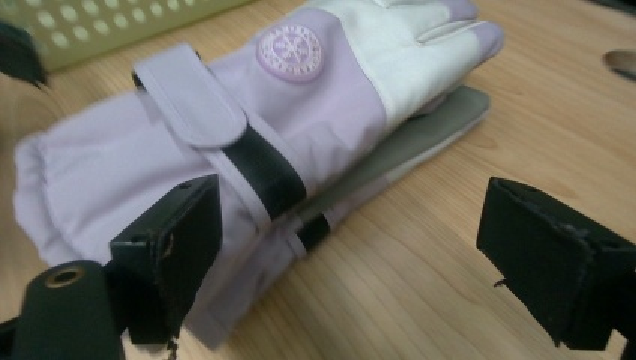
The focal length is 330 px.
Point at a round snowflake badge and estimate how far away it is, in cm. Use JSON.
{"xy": [290, 56], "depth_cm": 13.9}
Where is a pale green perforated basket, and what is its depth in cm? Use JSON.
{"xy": [78, 27], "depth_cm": 24.3}
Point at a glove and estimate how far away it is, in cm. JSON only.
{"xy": [422, 137], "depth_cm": 18.2}
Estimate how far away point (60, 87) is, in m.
0.243
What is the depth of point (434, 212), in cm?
17.8
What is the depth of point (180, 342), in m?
0.139
